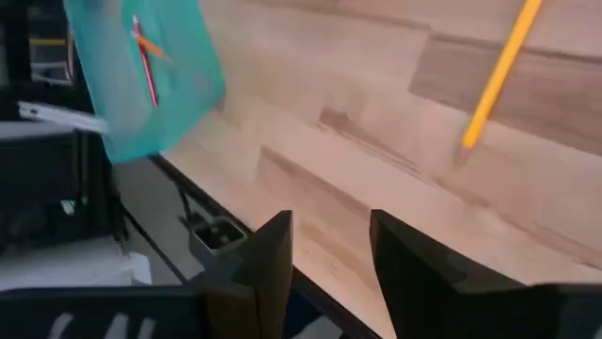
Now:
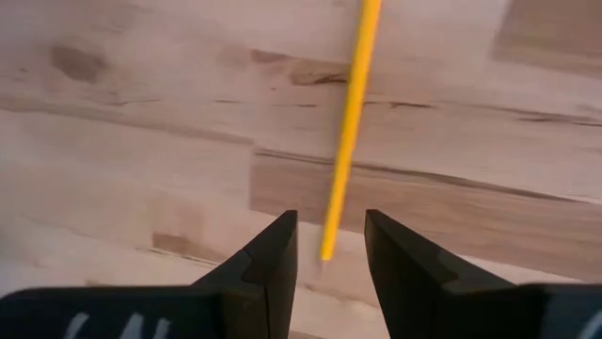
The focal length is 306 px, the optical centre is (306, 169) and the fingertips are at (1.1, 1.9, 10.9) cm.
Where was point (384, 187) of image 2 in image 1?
[553, 77]
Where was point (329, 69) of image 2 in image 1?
out of view
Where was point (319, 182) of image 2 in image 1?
[484, 67]
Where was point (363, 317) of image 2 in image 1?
[488, 230]
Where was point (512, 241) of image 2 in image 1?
out of view
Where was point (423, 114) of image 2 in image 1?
out of view
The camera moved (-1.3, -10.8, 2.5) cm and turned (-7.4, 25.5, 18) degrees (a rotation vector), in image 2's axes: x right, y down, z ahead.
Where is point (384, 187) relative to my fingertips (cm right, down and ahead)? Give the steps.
Match in image 1: (553, 77)
Lens distortion: small
Without the rotation = (553, 77) rotated by (7.4, -25.5, -18) degrees = (350, 11)
Parallax in y = 11 − 187 = -176 px
Pixels from centre = 11 − 169 = -158 px
Depth = (focal length × move down − pixels from centre × move ahead) ÷ parallax = (306 × (-10.8) − (-158) × 2.5) ÷ (-176) = (-3304.8 − (-395)) ÷ (-176) = -2909.8 ÷ (-176) = 16.5 cm
Right of the camera = (x − centre x) × depth ÷ focal length = (384 − 306) × 16.5 ÷ 306 = 4.2 cm
Down from the camera = (y − centre y) × depth ÷ focal length = (187 − 169) × 16.5 ÷ 306 = 1.0 cm
From the fingertips = (right, down, depth) − fingertips = (4.2, 1.0, 16.5) − (1.1, 1.9, 10.9) = (3.1, -0.9, 5.6) cm
Is that point where the fingertips would close? no
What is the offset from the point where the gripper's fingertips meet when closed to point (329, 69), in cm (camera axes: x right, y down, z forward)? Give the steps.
Match in image 1: out of view, so can't triangulate
Depth ≈ 14.5 cm
Right of the camera = (x − centre x) × depth ÷ focal length = (329 − 306) × 14.5 ÷ 306 = 1.1 cm
Down from the camera = (y − centre y) × depth ÷ focal length = (69 − 169) × 14.5 ÷ 306 = -4.7 cm
From the fingertips = (right, down, depth) − fingertips = (1.1, -4.7, 14.5) − (1.1, 1.9, 10.9) = (0.0, -6.6, 3.6) cm
Is that point where the fingertips would close? no
